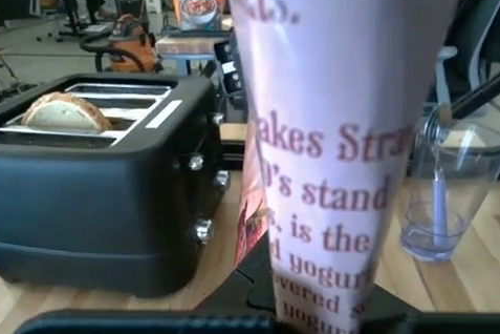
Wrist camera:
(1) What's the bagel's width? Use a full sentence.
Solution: From the image, the width of the bagel is estimated at 3.9 centimeters.
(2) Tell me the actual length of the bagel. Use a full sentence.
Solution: The maximum extent of the bagel is roughly 8.0 centimeters.
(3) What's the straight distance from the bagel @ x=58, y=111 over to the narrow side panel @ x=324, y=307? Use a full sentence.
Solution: The estimated distance from the narrow side panel to the bagel is 37.3 centimeters.
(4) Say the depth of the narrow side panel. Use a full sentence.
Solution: In camera coordinates, the narrow side panel has a depth of 5.5 centimeters.
